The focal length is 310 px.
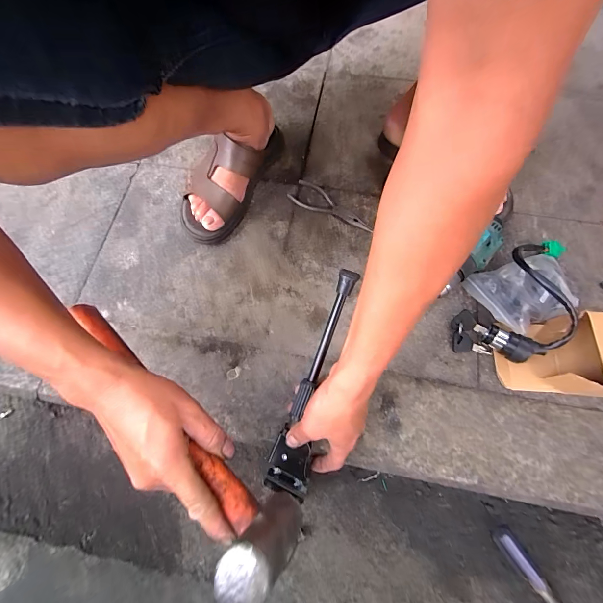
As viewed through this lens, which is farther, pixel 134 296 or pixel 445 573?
pixel 134 296

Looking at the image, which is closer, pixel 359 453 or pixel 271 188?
pixel 359 453

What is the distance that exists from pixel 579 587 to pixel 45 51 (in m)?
0.71

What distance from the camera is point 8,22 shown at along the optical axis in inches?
6.17

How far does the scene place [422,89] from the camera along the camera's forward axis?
185mm

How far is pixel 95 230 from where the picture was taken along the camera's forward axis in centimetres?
52.5

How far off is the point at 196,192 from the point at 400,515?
550 mm

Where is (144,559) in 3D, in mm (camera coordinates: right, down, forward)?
(-198, 326, 389)

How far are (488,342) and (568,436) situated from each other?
147 mm

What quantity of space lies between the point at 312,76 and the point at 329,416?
0.67m

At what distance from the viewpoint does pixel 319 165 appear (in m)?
0.55

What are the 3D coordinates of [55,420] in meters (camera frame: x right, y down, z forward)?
(-0.364, 0.177, 0.456)

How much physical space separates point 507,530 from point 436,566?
9.9cm

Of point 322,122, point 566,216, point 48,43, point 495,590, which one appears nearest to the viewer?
point 48,43

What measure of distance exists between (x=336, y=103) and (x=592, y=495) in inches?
28.61

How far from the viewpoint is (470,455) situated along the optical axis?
1.275ft

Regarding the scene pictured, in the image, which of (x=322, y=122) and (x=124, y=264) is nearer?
(x=124, y=264)

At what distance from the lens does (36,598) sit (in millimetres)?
373

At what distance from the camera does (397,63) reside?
649 millimetres

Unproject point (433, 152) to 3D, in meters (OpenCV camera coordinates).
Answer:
(0.080, -0.091, 0.188)

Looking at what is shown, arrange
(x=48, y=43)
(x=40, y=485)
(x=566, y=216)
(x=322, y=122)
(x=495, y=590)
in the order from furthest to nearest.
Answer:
(x=322, y=122)
(x=566, y=216)
(x=40, y=485)
(x=495, y=590)
(x=48, y=43)

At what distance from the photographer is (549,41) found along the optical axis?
140mm

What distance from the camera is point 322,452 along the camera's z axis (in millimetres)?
391
